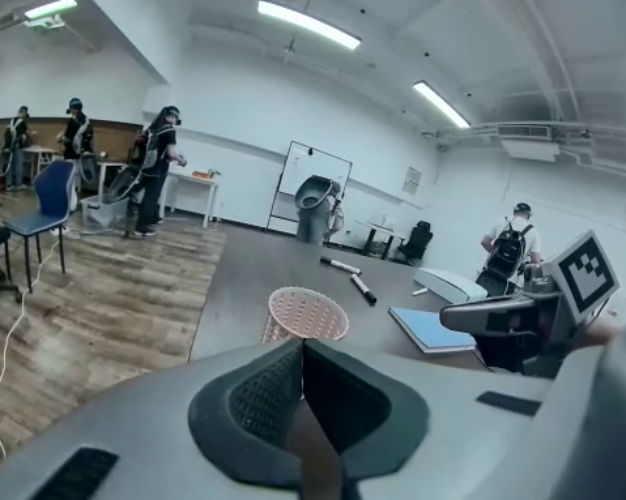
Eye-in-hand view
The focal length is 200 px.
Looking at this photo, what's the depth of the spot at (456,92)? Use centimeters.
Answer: 226.1 cm
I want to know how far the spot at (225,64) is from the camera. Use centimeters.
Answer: 231.2 cm
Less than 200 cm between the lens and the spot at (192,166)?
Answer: no
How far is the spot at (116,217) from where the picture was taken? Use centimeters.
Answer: 188.7 cm
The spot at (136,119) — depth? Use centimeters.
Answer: 220.6 cm
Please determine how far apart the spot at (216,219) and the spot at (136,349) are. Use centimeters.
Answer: 286.0 cm
